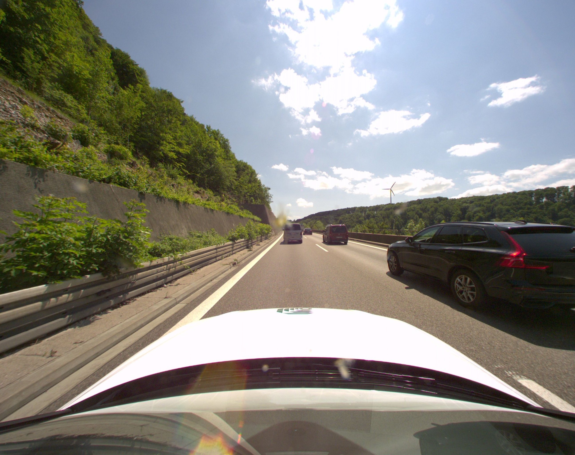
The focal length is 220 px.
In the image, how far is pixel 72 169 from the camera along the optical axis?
19.1 feet

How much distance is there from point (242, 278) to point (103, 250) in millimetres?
3746

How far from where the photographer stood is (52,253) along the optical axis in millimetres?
3155

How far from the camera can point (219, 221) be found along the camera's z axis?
50.9 feet

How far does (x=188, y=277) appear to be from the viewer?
20.6 ft

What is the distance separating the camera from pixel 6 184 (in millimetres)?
4003

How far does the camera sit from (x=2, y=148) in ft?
13.5

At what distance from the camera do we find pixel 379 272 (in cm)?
730

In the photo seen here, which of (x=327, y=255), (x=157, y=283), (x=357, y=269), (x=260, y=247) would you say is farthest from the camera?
(x=260, y=247)

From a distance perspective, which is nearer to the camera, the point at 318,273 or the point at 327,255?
the point at 318,273

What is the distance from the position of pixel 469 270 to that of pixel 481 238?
1.97 ft

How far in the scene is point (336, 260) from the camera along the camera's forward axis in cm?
1015

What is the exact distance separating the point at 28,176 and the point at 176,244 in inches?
164

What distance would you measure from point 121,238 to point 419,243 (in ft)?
21.4

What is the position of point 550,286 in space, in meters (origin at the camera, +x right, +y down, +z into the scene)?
(3.48, 0.79, 2.89)

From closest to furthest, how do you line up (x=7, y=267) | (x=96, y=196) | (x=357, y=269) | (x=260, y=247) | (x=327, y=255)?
1. (x=7, y=267)
2. (x=96, y=196)
3. (x=357, y=269)
4. (x=327, y=255)
5. (x=260, y=247)

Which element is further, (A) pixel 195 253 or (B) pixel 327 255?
(B) pixel 327 255

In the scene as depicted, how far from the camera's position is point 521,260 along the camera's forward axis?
10.3ft

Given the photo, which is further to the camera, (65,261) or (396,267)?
(396,267)

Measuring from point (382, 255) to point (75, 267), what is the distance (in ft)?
38.6

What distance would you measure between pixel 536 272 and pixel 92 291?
257 inches

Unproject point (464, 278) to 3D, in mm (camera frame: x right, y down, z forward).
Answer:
(3313, 994, 4116)

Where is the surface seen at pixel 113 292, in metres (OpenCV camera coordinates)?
(-3.10, 1.14, 3.75)
